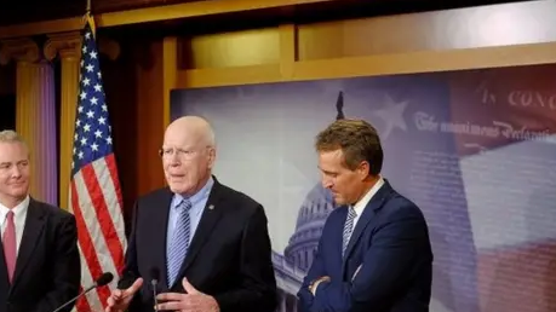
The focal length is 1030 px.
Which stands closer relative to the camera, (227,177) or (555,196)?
(555,196)

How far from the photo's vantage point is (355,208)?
10.4 ft

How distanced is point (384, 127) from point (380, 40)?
428mm

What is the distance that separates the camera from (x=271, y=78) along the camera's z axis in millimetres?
5156

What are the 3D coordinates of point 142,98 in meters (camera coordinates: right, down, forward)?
(-0.76, -0.32, 5.80)

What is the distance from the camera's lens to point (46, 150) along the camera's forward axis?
595 cm

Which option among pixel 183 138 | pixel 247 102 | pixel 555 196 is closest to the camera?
pixel 183 138

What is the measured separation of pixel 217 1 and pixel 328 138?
6.94 ft

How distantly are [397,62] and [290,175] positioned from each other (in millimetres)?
808

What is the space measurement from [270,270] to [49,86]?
3.10m

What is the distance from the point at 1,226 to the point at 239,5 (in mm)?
1769

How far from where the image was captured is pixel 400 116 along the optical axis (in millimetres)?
4716

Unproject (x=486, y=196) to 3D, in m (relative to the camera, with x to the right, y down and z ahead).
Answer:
(0.90, 0.18, 4.46)

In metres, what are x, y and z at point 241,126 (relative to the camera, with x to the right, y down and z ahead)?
(-0.19, -0.15, 5.28)

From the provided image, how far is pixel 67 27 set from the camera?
18.8 feet

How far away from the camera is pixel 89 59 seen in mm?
5506

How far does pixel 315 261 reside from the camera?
3297mm

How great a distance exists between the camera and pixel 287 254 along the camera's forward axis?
200 inches

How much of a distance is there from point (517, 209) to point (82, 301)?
235 centimetres

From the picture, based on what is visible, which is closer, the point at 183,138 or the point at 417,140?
the point at 183,138

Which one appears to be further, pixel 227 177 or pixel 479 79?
pixel 227 177

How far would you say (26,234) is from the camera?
371 cm

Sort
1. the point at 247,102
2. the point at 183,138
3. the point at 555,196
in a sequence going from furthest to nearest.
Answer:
1. the point at 247,102
2. the point at 555,196
3. the point at 183,138
